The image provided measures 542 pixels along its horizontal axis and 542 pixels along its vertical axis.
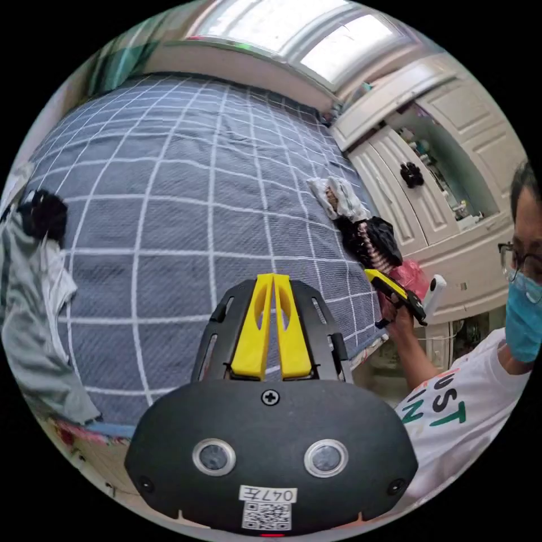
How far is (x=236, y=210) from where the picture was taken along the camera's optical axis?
541mm

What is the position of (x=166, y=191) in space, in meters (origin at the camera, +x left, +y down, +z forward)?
(0.351, -0.280, 0.413)

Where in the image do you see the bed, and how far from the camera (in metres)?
(186, 186), 0.457 metres

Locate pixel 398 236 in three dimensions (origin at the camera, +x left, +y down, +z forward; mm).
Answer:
(-1014, -311, 1018)

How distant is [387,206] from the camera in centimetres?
106.6

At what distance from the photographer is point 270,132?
83.0 cm

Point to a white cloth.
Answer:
(56,276)

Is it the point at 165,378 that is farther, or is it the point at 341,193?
the point at 341,193

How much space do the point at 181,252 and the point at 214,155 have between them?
1.612ft

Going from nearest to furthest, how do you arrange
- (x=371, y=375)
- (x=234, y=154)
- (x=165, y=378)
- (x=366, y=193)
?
(x=165, y=378), (x=234, y=154), (x=366, y=193), (x=371, y=375)

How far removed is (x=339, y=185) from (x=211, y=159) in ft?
2.222

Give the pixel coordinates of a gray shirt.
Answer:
[25, 317]

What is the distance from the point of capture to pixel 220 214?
0.501 m

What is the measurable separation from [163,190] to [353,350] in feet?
3.414

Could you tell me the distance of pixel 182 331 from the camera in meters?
0.352

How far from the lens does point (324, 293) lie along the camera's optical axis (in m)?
0.662

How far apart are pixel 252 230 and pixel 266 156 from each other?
52.1 cm

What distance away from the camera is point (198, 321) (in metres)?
0.383

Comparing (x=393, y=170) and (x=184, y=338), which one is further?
(x=393, y=170)

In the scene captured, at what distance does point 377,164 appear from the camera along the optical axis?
1.046 metres
